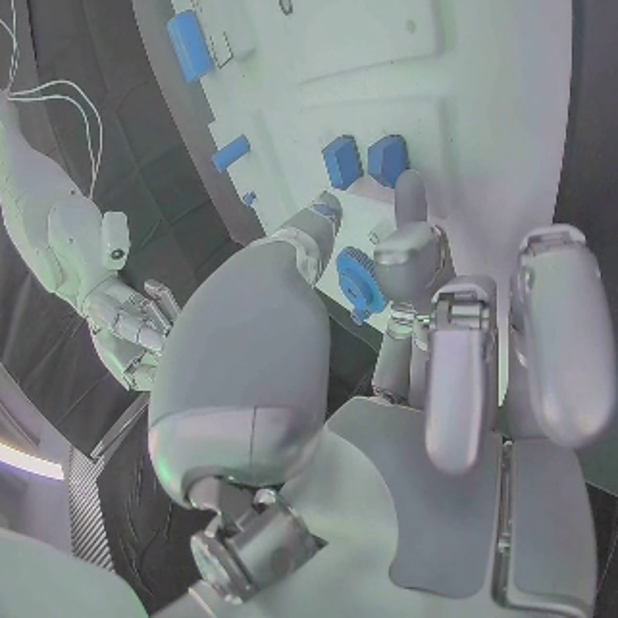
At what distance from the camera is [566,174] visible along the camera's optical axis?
0.196ft

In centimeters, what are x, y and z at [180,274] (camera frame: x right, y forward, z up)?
(-64.4, 122.9, 11.8)

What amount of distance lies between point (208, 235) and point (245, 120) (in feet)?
3.833

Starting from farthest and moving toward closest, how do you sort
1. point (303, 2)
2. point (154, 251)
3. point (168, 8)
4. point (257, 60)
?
point (154, 251)
point (168, 8)
point (257, 60)
point (303, 2)

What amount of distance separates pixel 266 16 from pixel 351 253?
0.165 m

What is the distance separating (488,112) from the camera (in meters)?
0.072

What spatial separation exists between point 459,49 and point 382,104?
0.147 feet

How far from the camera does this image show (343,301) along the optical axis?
33.6cm

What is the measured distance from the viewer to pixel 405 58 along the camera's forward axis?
7.9cm

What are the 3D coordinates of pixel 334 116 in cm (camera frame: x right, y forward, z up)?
(1.2, 13.7, 9.2)

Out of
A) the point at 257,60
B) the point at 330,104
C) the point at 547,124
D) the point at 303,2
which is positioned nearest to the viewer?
the point at 547,124

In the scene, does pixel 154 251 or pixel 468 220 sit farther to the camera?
pixel 154 251

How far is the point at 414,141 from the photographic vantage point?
4.04 inches

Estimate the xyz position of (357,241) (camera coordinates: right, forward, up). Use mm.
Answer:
(41, 219, 47)

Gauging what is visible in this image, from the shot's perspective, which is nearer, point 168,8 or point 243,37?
point 243,37

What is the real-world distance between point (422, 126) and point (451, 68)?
0.025 m

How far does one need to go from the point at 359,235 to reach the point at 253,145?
13.1 centimetres

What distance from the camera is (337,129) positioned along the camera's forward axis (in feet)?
0.462

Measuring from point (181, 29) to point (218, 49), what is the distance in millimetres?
86

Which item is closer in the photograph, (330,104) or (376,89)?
(376,89)

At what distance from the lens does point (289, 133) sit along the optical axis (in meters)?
0.191

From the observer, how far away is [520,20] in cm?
4.2

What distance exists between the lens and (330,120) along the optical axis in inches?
5.60
